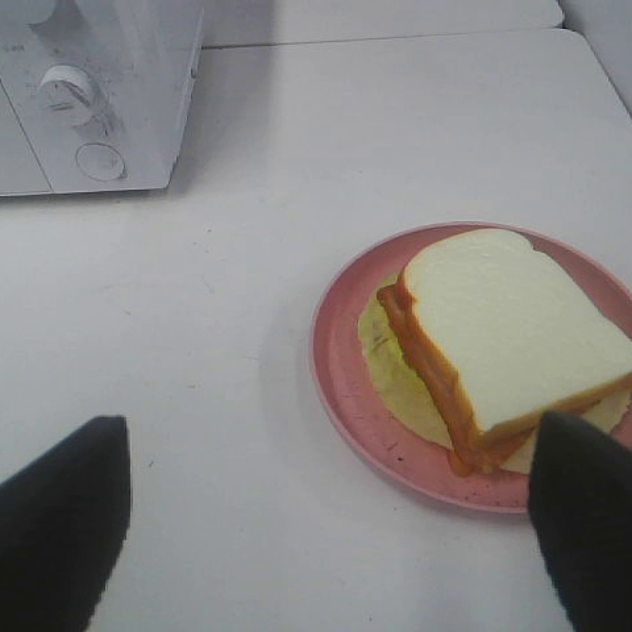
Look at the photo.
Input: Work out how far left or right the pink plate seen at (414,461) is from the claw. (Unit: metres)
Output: 0.052 m to the right to line up with the pink plate seen at (414,461).
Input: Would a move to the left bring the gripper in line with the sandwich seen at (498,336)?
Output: Nope
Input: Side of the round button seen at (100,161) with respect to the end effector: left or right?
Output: The round button seen at (100,161)? left.
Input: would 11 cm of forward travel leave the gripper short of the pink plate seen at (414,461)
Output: Yep
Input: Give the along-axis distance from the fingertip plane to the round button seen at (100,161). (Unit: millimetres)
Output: 406 mm or so.
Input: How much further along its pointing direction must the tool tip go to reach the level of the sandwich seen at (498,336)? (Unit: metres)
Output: About 0.235 m, forward only.
